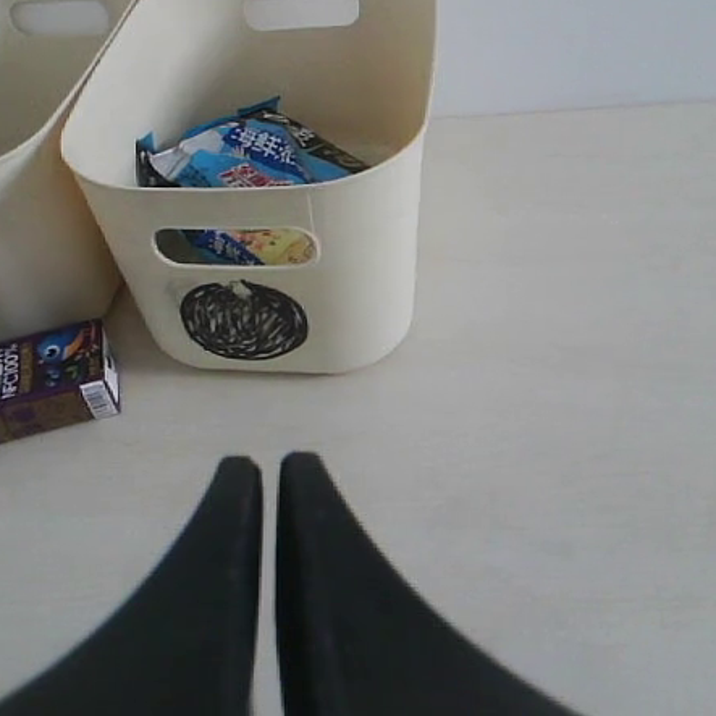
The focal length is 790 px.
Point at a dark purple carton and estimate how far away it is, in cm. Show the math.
Pixel: (47, 380)
Edges: (17, 339), (41, 432)
Apparent size = √((41 - 17)² + (432 - 339)²) = 96 px
Physical size ≈ 5.5 cm
Distance from the camera = focal length × physical size / apparent size = 790 × 5.5 / 96 = 45.3 cm
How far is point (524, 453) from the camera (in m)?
0.394
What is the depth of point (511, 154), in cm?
57.3
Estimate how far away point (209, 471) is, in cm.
41.4
